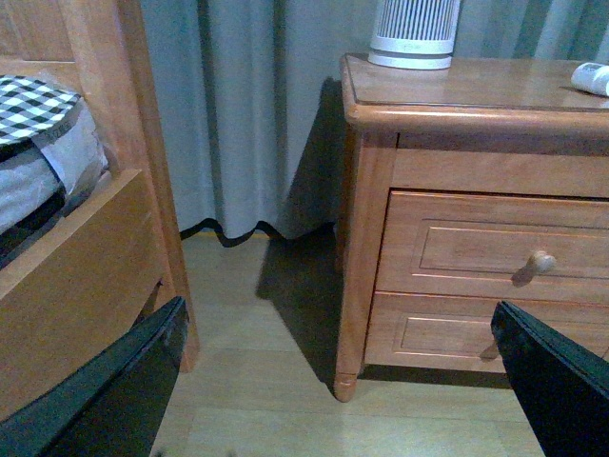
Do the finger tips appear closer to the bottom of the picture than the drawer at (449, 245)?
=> yes
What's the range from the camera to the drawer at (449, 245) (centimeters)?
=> roughly 45.1 centimetres
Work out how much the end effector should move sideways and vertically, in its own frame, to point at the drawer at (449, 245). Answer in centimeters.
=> 16.5 centimetres right, then 16.7 centimetres down
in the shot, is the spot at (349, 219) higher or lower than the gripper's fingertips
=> higher
